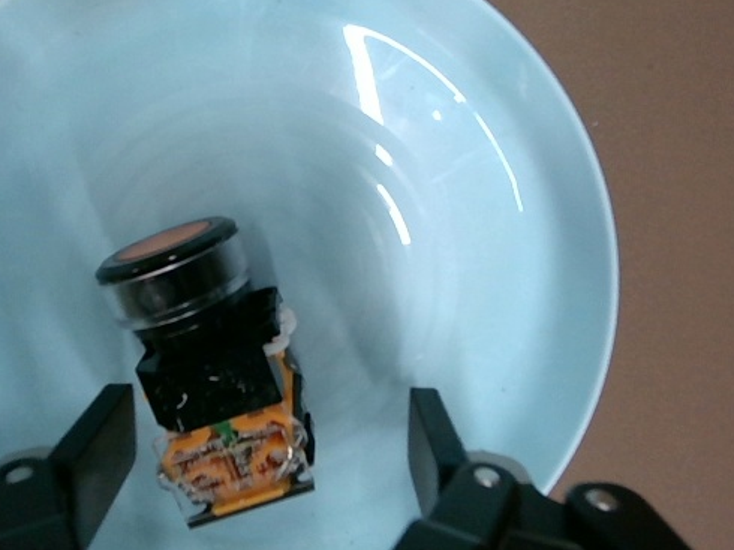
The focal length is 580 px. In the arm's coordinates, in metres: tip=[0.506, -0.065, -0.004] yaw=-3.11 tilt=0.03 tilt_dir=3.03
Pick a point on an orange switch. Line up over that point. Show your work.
Orange switch: at (207, 370)
Spot straight below the gripper: (277, 411)
Gap right in the picture: about -0.014 m
Gap up in the picture: about 0.024 m
Picture right, in the arm's axes = (cos(yaw), sin(yaw)) = (cos(-3.11), sin(-3.11)) = (-1.000, -0.032)
Picture up, in the arm's axes = (-sin(yaw), cos(yaw)) = (0.032, -1.000)
Move = gap right * picture right + gap up * picture up = -0.014 * (-1.000, -0.032) + 0.024 * (0.032, -1.000) = (0.015, -0.024) m
Goal = tip + move = (0.506, -0.065) + (0.015, -0.024) = (0.521, -0.089) m
Distance to move = sqrt(0.015^2 + (-0.024)^2) = 0.028 m
Lined up before the move (within 0.02 m)? 0.028 >= 0.02, so no
